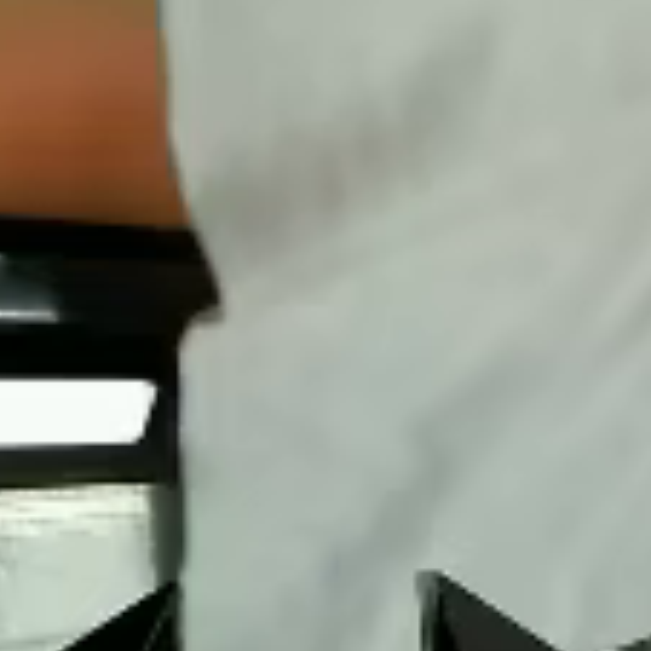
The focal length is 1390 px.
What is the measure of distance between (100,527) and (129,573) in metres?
0.013

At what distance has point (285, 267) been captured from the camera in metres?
0.177

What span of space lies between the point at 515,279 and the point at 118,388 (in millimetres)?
61

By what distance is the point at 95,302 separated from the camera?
17.8 cm

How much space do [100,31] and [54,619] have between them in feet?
0.327

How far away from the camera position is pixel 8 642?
21.2cm

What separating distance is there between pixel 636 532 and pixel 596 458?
1.20 inches

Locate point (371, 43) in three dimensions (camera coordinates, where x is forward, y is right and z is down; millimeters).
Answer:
(164, 5, -33)

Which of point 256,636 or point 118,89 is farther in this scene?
point 256,636

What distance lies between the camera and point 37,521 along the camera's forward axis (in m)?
0.199

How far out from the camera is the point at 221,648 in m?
0.234

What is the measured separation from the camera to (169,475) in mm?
205

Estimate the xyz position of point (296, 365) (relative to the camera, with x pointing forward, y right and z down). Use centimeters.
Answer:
(19.5, -0.4, 0.6)

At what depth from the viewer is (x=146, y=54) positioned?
0.158 metres

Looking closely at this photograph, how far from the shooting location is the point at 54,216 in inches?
6.55

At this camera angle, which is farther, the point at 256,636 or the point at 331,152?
the point at 256,636

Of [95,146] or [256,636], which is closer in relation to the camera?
[95,146]

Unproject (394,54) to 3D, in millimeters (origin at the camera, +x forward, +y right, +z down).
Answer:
(166, 8, -32)

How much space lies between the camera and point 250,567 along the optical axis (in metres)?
0.223

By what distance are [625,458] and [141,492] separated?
0.311 ft
